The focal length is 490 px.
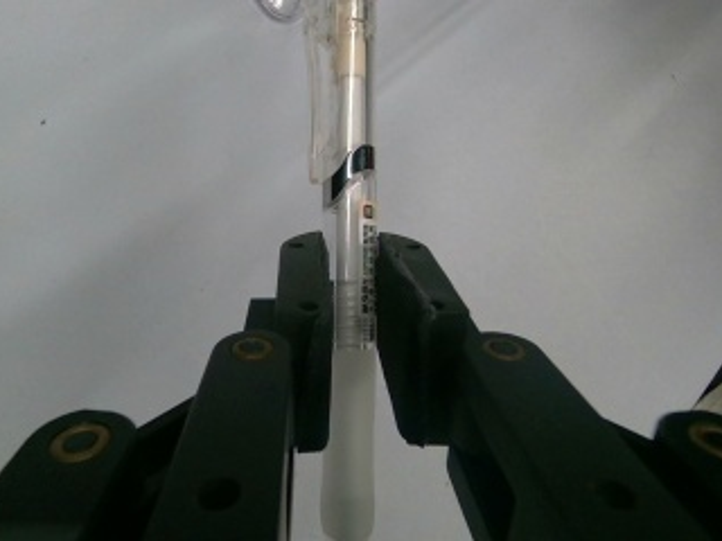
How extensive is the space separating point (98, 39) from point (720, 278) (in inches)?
12.12

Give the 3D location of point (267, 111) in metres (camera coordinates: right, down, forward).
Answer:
(-0.036, -0.061, 0.184)

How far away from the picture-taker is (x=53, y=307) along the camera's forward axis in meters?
0.150

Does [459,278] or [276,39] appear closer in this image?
[276,39]

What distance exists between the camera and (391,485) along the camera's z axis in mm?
189

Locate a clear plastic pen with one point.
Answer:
(350, 204)

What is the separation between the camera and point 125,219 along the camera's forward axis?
0.161 metres

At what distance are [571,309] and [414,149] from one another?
10.2 centimetres

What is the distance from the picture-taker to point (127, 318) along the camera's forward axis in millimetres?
158

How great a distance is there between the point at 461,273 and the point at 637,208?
0.351 feet

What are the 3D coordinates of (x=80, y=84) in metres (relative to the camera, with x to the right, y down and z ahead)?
(-0.096, -0.064, 0.159)

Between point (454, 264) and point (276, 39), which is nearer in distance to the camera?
point (276, 39)

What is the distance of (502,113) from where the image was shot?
8.92 inches

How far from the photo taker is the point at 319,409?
8.3cm

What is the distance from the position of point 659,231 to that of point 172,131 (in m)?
0.233

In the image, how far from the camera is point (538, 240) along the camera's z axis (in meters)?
0.227

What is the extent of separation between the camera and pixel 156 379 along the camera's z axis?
0.160 metres

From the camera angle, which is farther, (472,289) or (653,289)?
(653,289)
